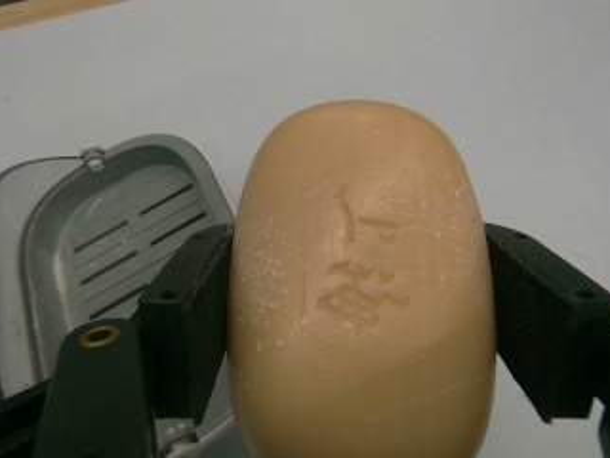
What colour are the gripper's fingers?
The gripper's fingers are black.
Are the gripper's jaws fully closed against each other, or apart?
The jaws are apart, with a bar of soap between them.
Checking: how far is the point at (405,395) from my camera right now, in inches? A rough figure will do.
3 in
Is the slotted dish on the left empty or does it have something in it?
The slotted dish looks empty.
In this image, which is closer: the grey plastic soap dish near (86,249) or the soap bar near (363,287)?
the soap bar
